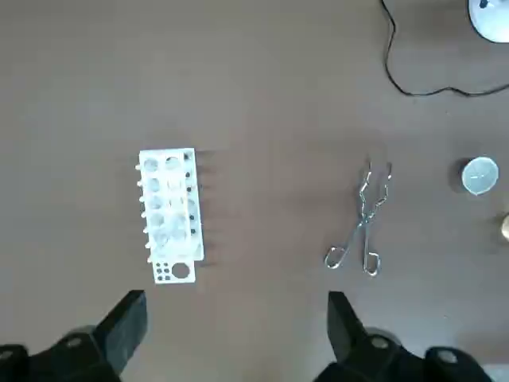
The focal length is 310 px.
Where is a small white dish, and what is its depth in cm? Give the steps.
Position in the image: (479, 174)
Edge pixels: (466, 189), (494, 161)
Size in the image = √((494 − 466)² + (189 − 161)²) = 40 px
Physical size ≈ 6.8 cm
Distance from the camera = focal length × physical size ÷ size in the image = 310 × 6.8 ÷ 40 = 52.7 cm
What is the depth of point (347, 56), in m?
0.539
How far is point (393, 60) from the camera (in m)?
0.540
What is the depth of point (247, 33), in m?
0.531
